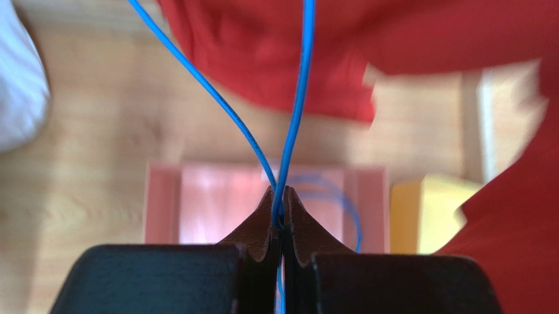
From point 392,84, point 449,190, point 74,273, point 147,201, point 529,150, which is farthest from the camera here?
point 392,84

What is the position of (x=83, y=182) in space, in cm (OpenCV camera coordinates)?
(-18.4, 2.1, 25.9)

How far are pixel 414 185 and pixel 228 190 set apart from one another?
16.8 cm

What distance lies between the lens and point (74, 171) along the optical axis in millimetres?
259

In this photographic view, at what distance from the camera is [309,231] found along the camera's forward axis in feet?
0.285

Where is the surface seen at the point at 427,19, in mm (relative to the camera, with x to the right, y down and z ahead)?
(58, -56, 112)

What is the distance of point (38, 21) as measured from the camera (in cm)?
26.7

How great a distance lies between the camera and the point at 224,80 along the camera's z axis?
0.786 feet

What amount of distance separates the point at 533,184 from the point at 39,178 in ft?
1.158

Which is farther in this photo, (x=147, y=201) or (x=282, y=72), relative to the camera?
(x=282, y=72)

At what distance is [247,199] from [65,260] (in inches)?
6.56

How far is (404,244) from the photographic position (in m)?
0.241

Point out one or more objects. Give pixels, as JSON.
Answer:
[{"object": "blue cable", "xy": [298, 98]}]

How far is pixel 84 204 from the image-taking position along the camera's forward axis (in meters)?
0.255

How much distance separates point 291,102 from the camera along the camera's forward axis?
0.267 m

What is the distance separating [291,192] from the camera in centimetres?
13.6

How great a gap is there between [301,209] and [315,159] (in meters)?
0.180

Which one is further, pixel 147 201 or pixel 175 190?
pixel 175 190
